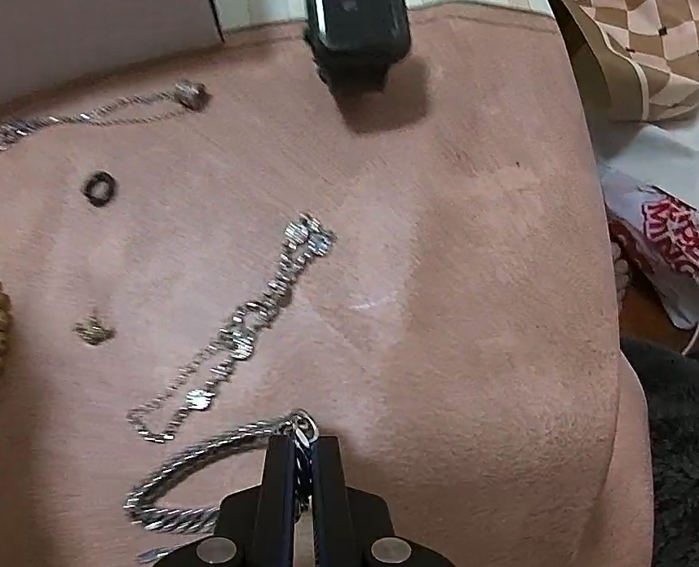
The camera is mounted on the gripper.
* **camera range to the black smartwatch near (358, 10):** 6.0 in.
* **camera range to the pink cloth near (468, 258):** 7.0 in.
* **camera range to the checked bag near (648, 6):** 20.0 in.
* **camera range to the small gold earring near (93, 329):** 6.6 in.
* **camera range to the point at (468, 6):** 8.2 in.
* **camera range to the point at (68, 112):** 7.6 in.
